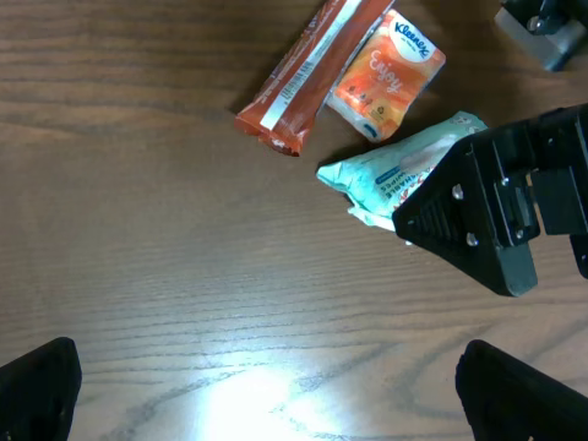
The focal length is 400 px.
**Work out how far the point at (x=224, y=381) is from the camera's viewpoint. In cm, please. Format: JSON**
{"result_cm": 28.3}

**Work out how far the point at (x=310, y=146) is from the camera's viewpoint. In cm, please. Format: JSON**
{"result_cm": 29.2}

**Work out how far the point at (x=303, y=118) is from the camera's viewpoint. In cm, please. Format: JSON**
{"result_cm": 26.4}

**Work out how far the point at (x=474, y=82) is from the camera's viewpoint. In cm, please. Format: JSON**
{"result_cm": 31.5}

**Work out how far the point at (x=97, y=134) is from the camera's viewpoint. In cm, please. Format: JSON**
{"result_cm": 26.4}

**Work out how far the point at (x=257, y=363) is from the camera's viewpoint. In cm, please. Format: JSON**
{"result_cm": 28.7}

